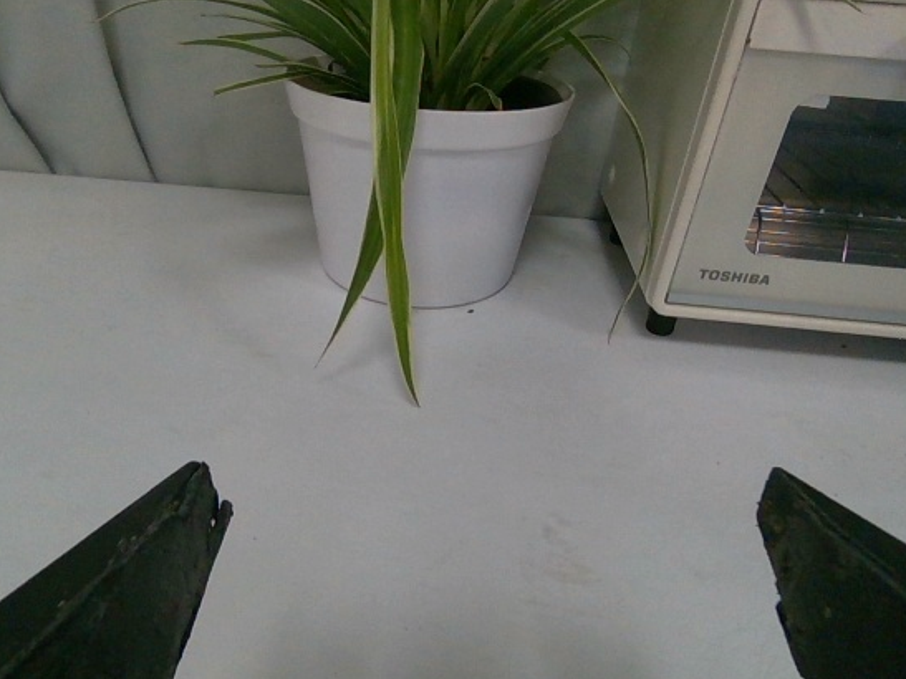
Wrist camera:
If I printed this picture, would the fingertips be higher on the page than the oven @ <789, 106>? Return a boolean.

False

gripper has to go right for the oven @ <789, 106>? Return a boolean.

True

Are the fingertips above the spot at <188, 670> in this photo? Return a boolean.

True

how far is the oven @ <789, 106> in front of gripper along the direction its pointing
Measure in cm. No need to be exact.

Roughly 26 cm

